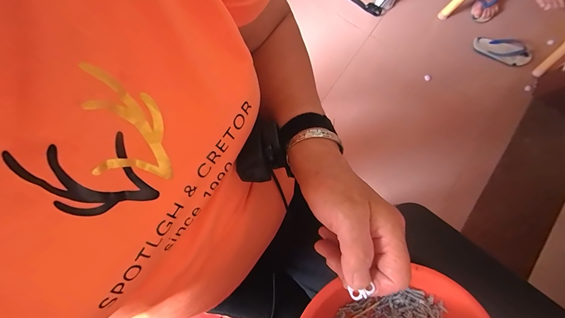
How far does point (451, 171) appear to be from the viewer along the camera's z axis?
1.146 m

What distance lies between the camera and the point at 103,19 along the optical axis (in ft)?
0.458

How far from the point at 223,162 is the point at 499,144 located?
1.274 meters

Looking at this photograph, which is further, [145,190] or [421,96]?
[421,96]

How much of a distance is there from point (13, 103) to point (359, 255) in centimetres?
20.5

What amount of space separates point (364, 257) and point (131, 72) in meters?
0.185

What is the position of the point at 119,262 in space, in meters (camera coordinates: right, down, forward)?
(-0.104, 0.066, 0.176)

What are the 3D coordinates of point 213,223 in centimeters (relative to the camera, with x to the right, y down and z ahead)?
(-6.5, 6.1, 25.9)

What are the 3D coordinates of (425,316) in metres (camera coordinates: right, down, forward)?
(0.137, 0.151, 0.264)

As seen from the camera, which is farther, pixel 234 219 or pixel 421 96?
pixel 421 96

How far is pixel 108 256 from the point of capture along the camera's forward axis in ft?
0.559

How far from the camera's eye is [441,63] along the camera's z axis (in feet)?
3.928

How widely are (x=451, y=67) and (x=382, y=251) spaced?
1.278 metres

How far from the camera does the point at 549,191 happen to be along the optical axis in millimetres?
1045

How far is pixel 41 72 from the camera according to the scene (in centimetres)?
12.8

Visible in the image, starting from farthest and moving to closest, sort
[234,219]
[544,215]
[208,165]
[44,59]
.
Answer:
[544,215] > [234,219] > [208,165] > [44,59]

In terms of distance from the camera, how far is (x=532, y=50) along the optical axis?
121.1 cm

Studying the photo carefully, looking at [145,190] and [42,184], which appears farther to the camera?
[145,190]

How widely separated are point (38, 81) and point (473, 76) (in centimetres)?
144.5

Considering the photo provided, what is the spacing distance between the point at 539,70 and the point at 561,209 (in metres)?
0.559

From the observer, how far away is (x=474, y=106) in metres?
1.158

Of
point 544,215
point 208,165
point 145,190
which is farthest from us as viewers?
point 544,215

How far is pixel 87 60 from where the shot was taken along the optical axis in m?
0.140
